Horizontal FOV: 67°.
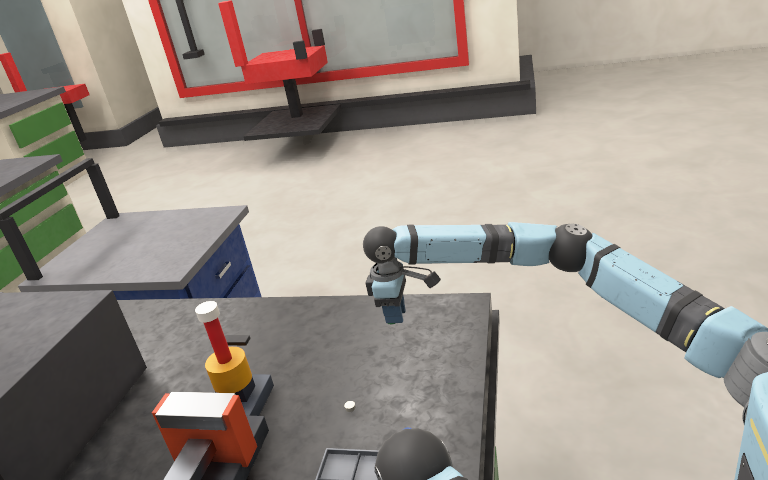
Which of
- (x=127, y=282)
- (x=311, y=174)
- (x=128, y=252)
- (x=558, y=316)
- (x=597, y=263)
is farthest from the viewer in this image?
(x=311, y=174)

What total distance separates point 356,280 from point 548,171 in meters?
1.995

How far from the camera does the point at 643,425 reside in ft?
7.829

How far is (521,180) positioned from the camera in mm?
4667

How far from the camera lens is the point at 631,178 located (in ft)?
14.410

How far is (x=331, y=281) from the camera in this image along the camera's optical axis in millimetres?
3759

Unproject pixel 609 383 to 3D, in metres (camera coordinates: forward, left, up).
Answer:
(2.617, -1.011, -0.643)

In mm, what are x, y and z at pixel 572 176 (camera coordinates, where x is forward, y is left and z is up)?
(4585, -1480, 499)

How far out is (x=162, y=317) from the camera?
77.95 inches

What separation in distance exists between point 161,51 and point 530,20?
4.423 meters

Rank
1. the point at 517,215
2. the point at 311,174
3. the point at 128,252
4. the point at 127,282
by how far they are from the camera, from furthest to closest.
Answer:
the point at 311,174, the point at 517,215, the point at 128,252, the point at 127,282

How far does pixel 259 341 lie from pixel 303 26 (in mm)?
5060

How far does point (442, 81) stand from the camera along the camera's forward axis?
20.265 ft

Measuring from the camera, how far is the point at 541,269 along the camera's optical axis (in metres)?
3.504

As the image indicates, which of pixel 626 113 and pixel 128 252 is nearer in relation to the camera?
pixel 128 252

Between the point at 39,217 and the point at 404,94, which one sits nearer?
the point at 39,217

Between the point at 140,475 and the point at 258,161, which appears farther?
the point at 258,161

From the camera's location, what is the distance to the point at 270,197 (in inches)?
203.75

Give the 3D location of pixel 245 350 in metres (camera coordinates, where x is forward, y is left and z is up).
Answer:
(1.744, 0.414, -0.330)

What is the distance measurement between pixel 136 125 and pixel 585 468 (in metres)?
7.135

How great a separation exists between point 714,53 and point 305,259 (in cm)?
587.4

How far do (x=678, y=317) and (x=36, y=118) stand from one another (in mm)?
6521

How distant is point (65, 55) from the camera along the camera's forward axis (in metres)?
7.012
